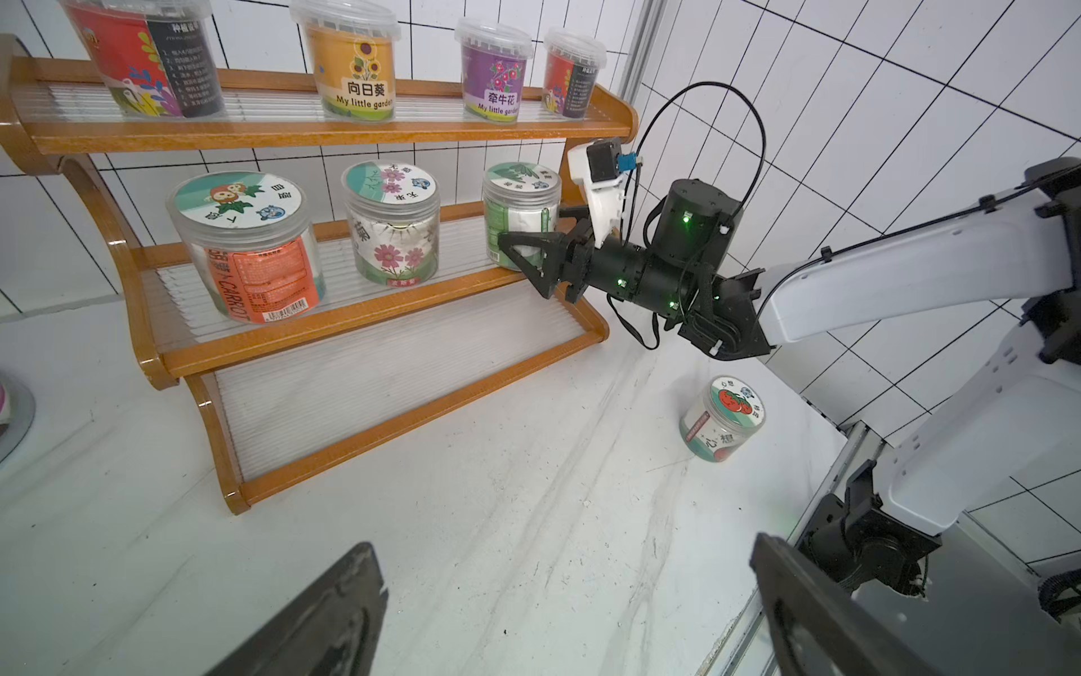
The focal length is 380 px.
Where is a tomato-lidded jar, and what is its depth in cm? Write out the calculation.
Location: (724, 418)
Endpoints: (693, 453), (750, 386)
Span in pixels = sqrt((750 - 693)**2 + (453 - 386)**2) = 88 px
Physical span ~ 11.6 cm
Depth = focal length * physical span / span in pixels = 380 * 11.6 / 88 = 50.1 cm
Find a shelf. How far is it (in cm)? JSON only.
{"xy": [348, 322], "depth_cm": 33.2}
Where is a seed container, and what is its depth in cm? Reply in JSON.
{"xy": [522, 215], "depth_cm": 37.0}
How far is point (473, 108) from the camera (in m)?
0.358
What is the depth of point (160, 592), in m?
0.303
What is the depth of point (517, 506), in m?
0.423
